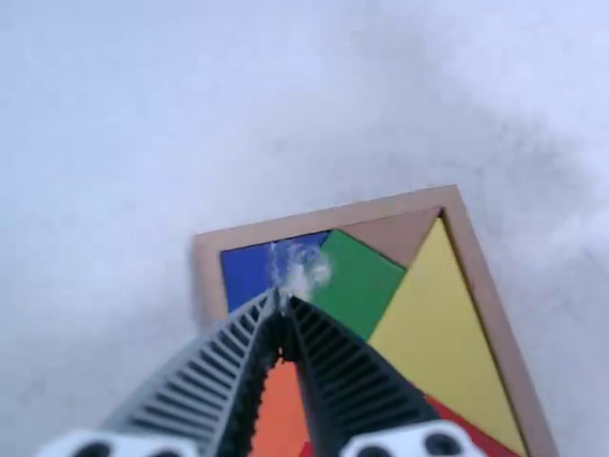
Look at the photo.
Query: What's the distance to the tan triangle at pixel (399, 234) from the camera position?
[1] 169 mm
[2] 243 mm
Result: [1] 169 mm
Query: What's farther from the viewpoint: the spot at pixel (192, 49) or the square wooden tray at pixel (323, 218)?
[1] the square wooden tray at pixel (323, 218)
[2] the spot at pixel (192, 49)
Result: [2] the spot at pixel (192, 49)
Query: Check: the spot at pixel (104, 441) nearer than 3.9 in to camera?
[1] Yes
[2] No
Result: [1] Yes
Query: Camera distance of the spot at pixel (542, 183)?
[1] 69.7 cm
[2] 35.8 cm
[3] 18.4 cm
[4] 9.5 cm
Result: [3] 18.4 cm
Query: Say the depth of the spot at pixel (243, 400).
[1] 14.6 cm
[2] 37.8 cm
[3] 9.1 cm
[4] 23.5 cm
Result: [3] 9.1 cm
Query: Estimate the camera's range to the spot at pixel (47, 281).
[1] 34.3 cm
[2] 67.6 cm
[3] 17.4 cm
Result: [3] 17.4 cm
